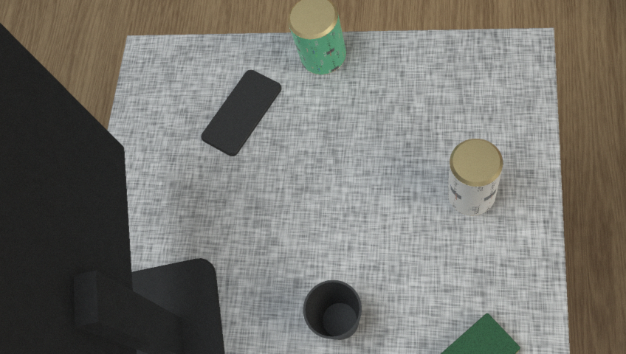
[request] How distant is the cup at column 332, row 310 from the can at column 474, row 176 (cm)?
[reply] about 26.7 cm
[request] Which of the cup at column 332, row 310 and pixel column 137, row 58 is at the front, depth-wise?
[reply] the cup at column 332, row 310
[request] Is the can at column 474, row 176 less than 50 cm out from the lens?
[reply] nope
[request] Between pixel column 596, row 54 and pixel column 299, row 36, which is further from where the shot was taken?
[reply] pixel column 596, row 54
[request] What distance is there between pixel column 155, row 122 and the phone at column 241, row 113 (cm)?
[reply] about 14.4 cm
